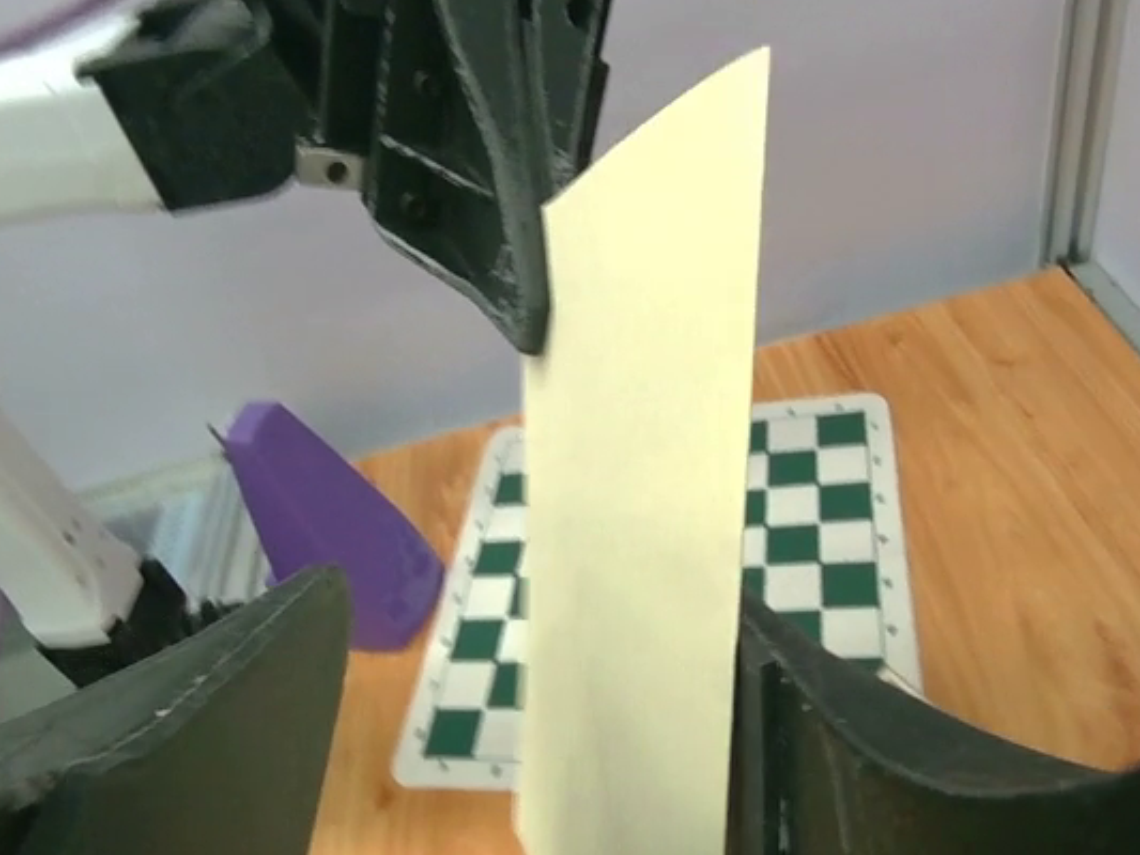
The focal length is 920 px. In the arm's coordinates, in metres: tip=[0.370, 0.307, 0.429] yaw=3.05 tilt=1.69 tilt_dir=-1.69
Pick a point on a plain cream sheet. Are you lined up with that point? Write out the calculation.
Plain cream sheet: at (642, 370)
Going straight down, the gripper lands at: (572, 715)
Offset right in the image ≈ 0.026 m
Offset up in the image ≈ 0.019 m
Image right, in the arm's axes = (cos(yaw), sin(yaw)) = (cos(3.05), sin(3.05)) = (-0.996, 0.091)
Image up, in the arm's axes = (-sin(yaw), cos(yaw)) = (-0.091, -0.996)
Move = offset right × image right + offset up × image up = 0.026 × (-0.996, 0.091) + 0.019 × (-0.091, -0.996) = (-0.028, -0.017) m
Goal = tip + move = (0.370, 0.307) + (-0.028, -0.017) = (0.342, 0.290) m
Length of the move = √((-0.028)² + (-0.017)²) = 0.033 m
Lined up (within 0.02 m)? 0.033 ≥ 0.02, so no
